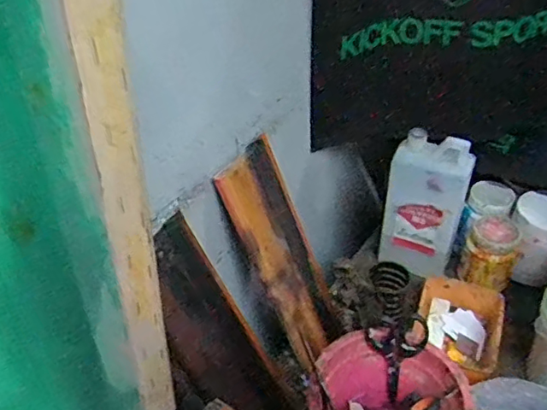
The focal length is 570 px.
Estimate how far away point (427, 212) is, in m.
0.731
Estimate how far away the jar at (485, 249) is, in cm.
77.4
